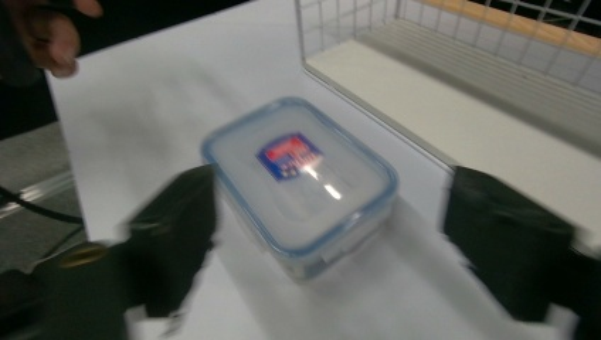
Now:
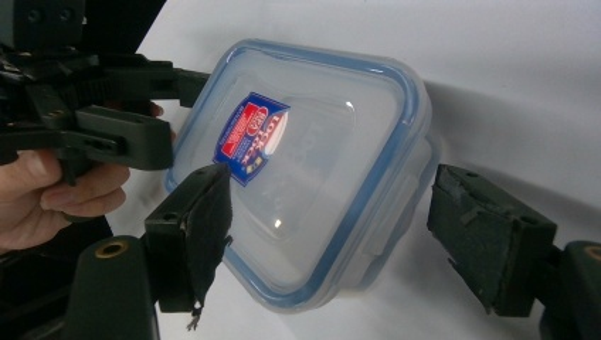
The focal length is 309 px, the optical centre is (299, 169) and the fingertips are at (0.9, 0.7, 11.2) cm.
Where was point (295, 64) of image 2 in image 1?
[334, 135]
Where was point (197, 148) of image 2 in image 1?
[242, 141]
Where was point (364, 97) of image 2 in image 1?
[369, 174]
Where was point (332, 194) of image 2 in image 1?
[333, 212]
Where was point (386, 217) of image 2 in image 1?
[354, 237]
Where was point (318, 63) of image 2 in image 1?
[348, 143]
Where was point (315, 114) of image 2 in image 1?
[338, 167]
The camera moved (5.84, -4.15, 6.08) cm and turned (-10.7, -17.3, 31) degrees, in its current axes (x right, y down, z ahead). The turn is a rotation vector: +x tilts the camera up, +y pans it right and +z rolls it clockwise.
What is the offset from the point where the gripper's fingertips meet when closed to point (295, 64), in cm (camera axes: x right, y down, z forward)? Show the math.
In image 1: (334, 135)
Lens distortion: small
With the camera's turn undone = (334, 135) rotated by (10.7, 17.3, -31) degrees = (391, 30)
Parallax in x = 391 - 295 = 96 px
Pixels from centre = 391 - 299 = 92 px
Depth = (focal length × move right - pixels from centre × move ahead) / parallax = (309 × 5.84 - 92 × 6.08) / 96 = (1804.56 - 559.36) / 96 = 1245.2 / 96 = 13.0 cm
Right of the camera = (x - centre x) × depth / focal length = (295 - 299) × 13.0 / 309 = -0.2 cm
Down from the camera = (y - centre y) × depth / focal length = (64 - 169) × 13.0 / 309 = -4.4 cm
Offset = (right, down, depth) - fingertips = (-0.2, -4.4, 13.0) - (0.9, 0.7, 11.2) = (-1.1, -5.1, 1.8) cm
Would the fingertips close on that exact spot? no
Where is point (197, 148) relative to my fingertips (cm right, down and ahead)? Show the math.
In image 1: (242, 141)
Lens distortion: small
With the camera's turn undone = (242, 141) rotated by (10.7, 17.3, -31) degrees = (310, 94)
Parallax in x = 310 - 197 = 113 px
Pixels from centre = 310 - 299 = 11 px
Depth = (focal length × move right - pixels from centre × move ahead) / parallax = (309 × 5.84 - 11 × 6.08) / 113 = (1804.56 - 66.88) / 113 = 1737.68 / 113 = 15.4 cm
Right of the camera = (x - centre x) × depth / focal length = (197 - 299) × 15.4 / 309 = -5.1 cm
Down from the camera = (y - centre y) × depth / focal length = (148 - 169) × 15.4 / 309 = -1.0 cm
Offset = (right, down, depth) - fingertips = (-5.1, -1.0, 15.4) - (0.9, 0.7, 11.2) = (-6.0, -1.7, 4.2) cm
Would the fingertips close on that exact spot? no
